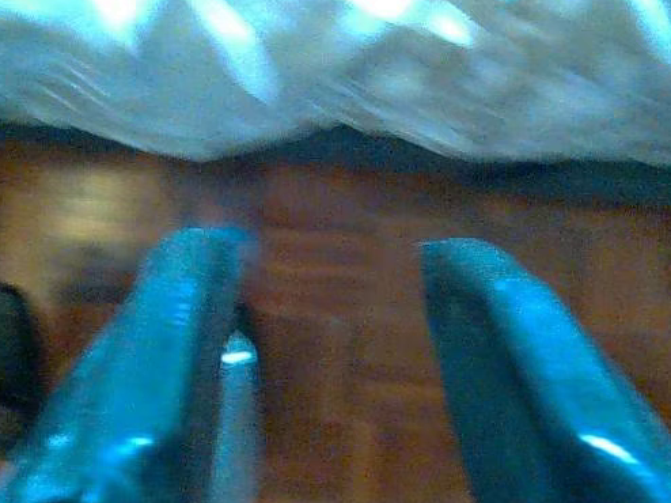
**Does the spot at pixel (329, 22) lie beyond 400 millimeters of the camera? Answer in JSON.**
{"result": false}

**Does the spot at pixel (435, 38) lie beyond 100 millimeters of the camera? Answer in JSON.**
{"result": true}

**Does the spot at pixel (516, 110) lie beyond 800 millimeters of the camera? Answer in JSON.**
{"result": false}

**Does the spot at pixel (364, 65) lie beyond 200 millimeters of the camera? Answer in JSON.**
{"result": true}

